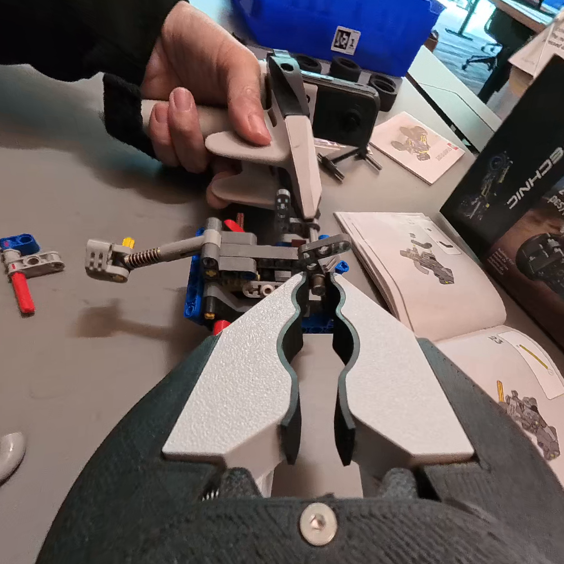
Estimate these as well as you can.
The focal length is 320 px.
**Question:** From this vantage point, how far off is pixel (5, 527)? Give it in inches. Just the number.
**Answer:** 4.7

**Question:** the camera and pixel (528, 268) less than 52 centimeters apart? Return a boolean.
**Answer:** true

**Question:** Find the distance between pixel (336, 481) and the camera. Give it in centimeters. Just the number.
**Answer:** 14.6

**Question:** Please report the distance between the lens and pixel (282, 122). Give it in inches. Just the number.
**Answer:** 7.4

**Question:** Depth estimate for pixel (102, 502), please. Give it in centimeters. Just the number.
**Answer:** 5.7

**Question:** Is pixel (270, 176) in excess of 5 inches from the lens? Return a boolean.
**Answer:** true

